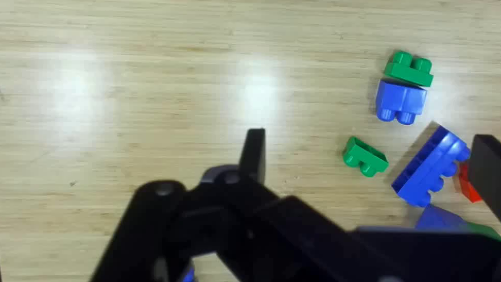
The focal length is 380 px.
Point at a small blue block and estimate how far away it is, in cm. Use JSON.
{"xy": [445, 149], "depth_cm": 58.0}
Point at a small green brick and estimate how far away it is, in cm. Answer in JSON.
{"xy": [362, 155], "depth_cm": 57.2}
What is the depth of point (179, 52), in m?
0.55
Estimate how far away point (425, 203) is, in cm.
59.4
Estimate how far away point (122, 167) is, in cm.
58.1
